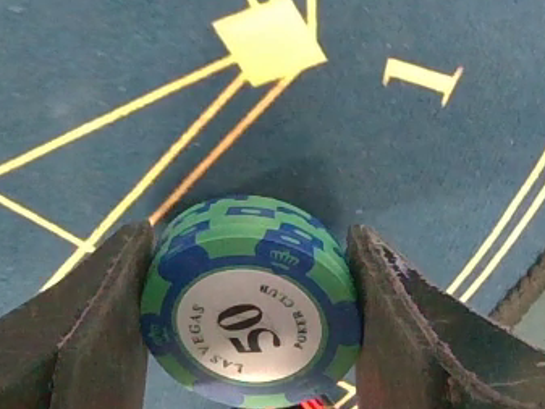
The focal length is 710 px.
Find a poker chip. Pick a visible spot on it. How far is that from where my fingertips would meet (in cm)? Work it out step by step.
Where the fingertips would meet: at (249, 281), depth ≈ 14.8 cm
Poker chip: at (248, 296), depth ≈ 12.3 cm
Ahead = object depth − fingertip depth = 12.3 − 14.8 = -2.5 cm
Right of the fingertips ≈ 0.0 cm
Down from the fingertips ≈ -0.2 cm
Straight-line distance = √(ahead² + right² + down²) = √((-2.5)² + 0.0² + (-0.2)²) = 2.5 cm
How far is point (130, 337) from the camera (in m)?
0.113
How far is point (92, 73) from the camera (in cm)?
14.2
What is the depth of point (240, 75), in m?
0.143
